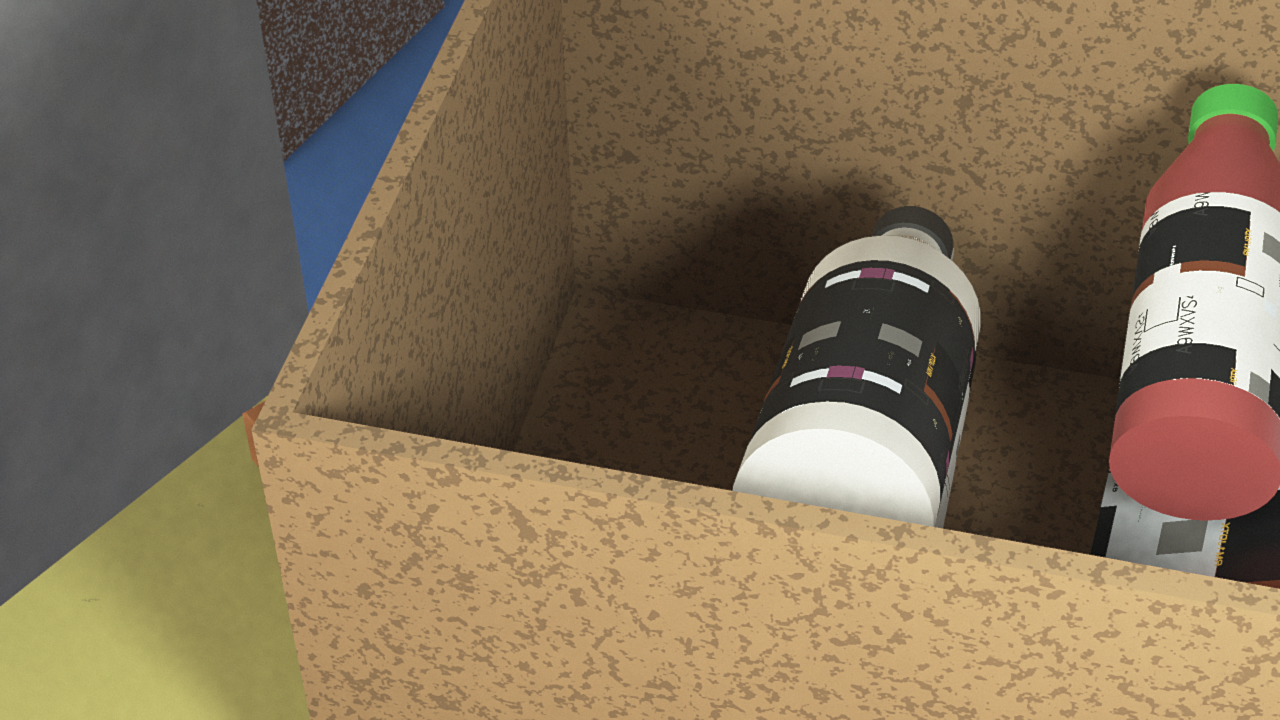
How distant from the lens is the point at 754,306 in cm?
97.8

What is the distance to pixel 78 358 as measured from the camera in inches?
52.60

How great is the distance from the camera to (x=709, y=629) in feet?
2.172

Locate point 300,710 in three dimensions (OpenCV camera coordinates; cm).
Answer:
(-12.7, 13.1, 84.8)

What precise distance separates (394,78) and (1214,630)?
2.062 meters

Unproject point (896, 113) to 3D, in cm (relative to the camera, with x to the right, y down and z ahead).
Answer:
(10.0, -9.6, 88.4)

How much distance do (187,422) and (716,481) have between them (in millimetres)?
637

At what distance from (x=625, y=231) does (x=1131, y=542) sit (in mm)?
292

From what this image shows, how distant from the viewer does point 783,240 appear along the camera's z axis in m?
0.947

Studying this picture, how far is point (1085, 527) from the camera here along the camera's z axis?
2.952ft

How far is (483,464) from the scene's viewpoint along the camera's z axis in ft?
2.092

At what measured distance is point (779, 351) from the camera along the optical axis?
0.970m

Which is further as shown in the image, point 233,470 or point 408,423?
point 233,470

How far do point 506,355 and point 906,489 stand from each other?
0.257 metres

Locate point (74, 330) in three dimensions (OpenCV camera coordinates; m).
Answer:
(-0.329, -0.017, 1.323)

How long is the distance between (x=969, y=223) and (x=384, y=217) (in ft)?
0.970

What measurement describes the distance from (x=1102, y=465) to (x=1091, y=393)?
40 mm

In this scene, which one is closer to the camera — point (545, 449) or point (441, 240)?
point (441, 240)

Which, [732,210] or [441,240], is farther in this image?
[732,210]

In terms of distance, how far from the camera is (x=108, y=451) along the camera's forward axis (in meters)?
1.399

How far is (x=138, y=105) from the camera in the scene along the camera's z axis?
1.299 metres
